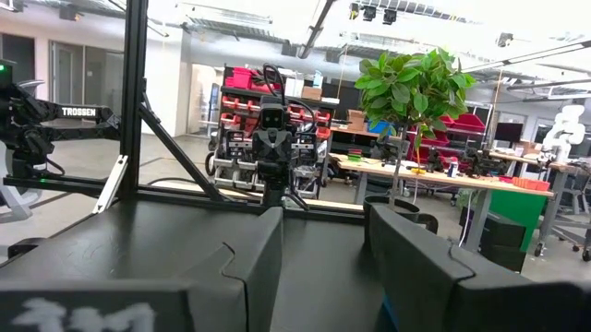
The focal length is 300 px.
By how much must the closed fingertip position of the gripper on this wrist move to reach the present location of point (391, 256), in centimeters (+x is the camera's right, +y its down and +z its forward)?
(1.7, 0.7, -2.3)

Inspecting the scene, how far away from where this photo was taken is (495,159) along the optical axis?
2862 mm

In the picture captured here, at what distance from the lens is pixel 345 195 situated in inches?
142.15

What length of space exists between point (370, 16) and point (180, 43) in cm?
311.3

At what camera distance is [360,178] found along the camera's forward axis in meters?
2.616

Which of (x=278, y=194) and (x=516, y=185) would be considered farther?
(x=516, y=185)

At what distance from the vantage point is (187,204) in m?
0.739

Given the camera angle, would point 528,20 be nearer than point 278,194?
No

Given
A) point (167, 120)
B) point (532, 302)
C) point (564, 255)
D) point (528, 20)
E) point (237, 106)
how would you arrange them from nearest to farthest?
point (532, 302) → point (237, 106) → point (564, 255) → point (528, 20) → point (167, 120)

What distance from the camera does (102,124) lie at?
2.416 feet

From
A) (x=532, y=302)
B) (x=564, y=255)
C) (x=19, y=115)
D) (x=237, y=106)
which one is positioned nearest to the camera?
(x=532, y=302)

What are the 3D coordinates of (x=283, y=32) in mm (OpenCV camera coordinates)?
(-215, -2237, 4933)

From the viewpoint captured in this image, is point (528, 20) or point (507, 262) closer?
point (507, 262)

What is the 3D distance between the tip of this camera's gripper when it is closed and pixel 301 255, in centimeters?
48.3

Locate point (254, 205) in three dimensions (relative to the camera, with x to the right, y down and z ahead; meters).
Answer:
(-0.108, 0.095, 0.765)

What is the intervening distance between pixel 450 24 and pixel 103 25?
17.732ft

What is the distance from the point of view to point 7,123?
67.3 cm

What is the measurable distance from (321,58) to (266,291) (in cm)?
546.1

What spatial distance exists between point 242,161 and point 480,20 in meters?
3.809

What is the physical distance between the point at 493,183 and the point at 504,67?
10.494 ft

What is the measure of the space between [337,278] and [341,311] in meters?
0.086

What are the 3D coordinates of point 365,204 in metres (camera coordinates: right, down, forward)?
(0.149, 0.080, 0.656)

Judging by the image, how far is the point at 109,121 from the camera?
74.1 cm

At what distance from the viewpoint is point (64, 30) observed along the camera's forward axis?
4778 millimetres

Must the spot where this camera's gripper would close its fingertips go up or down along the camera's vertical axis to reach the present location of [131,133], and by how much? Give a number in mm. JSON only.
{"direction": "up", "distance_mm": 100}

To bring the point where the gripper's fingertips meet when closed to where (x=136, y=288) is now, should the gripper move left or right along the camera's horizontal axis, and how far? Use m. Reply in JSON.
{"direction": "left", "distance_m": 0.030}

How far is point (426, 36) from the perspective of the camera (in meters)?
4.560
